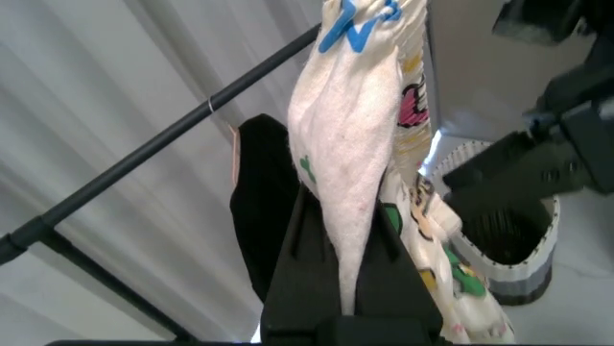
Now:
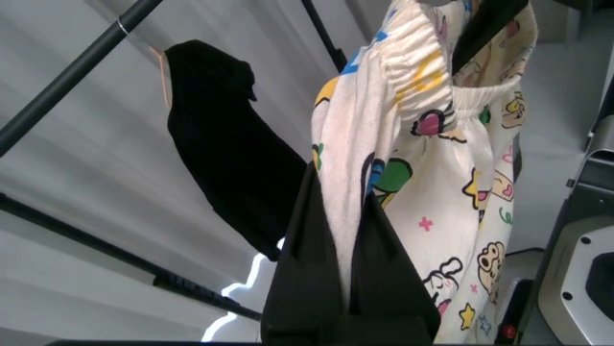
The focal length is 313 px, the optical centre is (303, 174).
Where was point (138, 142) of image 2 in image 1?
[179, 187]
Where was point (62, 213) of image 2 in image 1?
[92, 244]
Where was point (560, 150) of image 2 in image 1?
[594, 269]
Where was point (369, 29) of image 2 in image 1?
hidden
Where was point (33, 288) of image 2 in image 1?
[44, 316]
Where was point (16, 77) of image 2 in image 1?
[93, 117]
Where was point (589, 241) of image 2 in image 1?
out of view
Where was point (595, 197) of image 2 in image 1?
out of view
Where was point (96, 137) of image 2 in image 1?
[143, 178]
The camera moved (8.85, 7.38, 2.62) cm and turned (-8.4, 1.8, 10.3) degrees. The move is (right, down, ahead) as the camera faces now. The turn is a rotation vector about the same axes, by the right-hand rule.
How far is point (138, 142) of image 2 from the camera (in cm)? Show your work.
In image 1: (179, 187)
Lens distortion: small
Corrected for the turn = (179, 187) rotated by (8.4, -1.8, -10.3) degrees = (168, 164)
Parallax in x = 168 − 138 = 30 px
Pixels from centre = 168 − 303 = -135 px
Depth = (focal length × move right − pixels from centre × move ahead) / parallax = (313 × 8.85 − (-135) × 2.62) / 30 = (2770.05 − (-353.7)) / 30 = 3123.75 / 30 = 104.1 cm
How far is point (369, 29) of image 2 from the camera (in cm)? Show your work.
In image 1: hidden, so can't triangulate
Depth ≈ 157.9 cm
